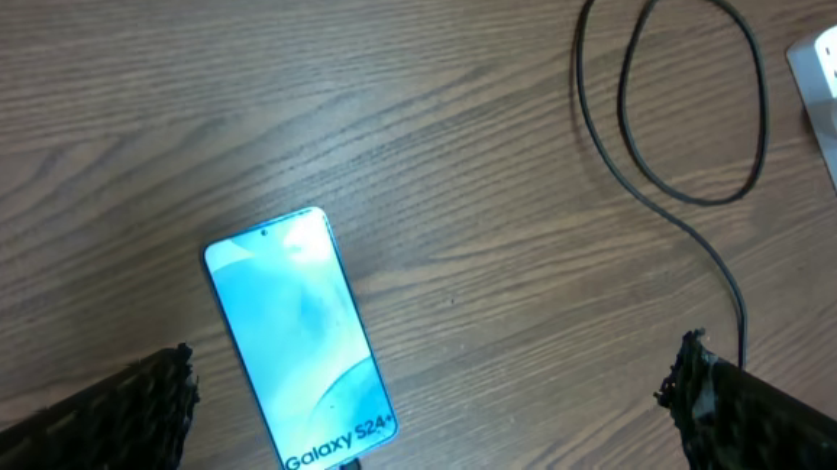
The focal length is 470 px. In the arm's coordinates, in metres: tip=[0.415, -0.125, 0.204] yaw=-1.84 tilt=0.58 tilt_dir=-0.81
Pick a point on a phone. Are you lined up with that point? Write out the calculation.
Phone: pixel (277, 272)
Where the gripper would land: (310, 274)
Error right in the picture ≈ -0.019 m
Error up in the picture ≈ 0.001 m
Picture right, in the arm's axes = (cos(yaw), sin(yaw)) = (cos(-1.84), sin(-1.84)) = (-0.266, -0.964)
Picture up, in the arm's axes = (-sin(yaw), cos(yaw)) = (0.964, -0.266)
Move = error right × picture right + error up × picture up = -0.019 × (-0.266, -0.964) + 0.001 × (0.964, -0.266) = (0.006, 0.018) m
New position = tip + move = (0.415, -0.125) + (0.006, 0.018) = (0.421, -0.107) m
Length of the move = √(0.006² + 0.018²) = 0.019 m
Lined up (within 0.02 m)? 0.019 < 0.02, so yes
